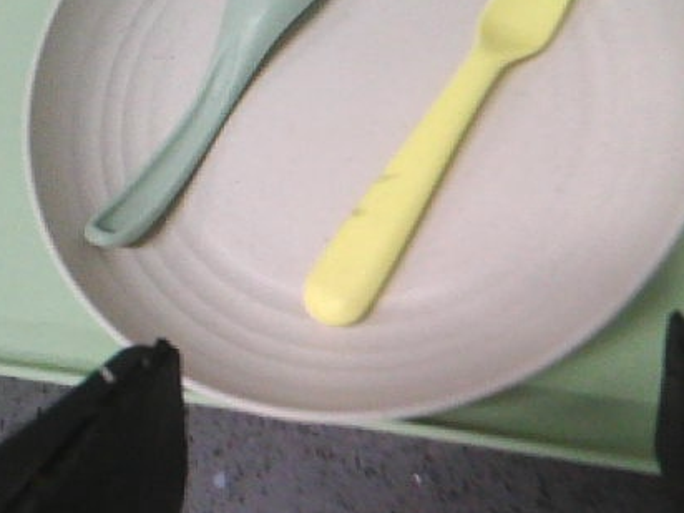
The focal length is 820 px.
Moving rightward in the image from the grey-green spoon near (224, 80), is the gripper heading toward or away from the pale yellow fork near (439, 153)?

Toward.

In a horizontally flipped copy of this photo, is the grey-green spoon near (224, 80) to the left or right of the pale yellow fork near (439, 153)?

Right.

